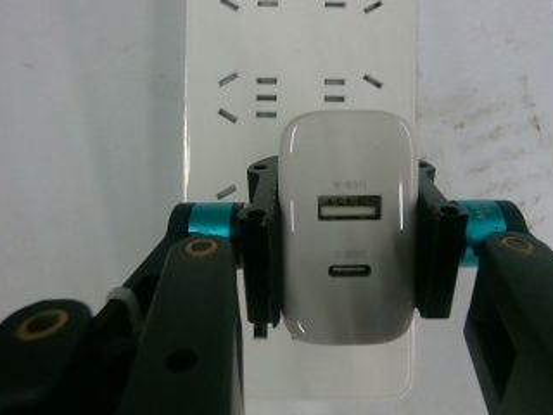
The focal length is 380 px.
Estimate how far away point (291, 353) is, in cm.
13.7
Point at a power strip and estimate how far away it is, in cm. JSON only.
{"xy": [287, 57], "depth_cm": 13.9}
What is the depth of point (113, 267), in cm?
16.6
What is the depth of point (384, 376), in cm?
13.8
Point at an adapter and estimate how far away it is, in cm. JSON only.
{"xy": [346, 153], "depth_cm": 9.2}
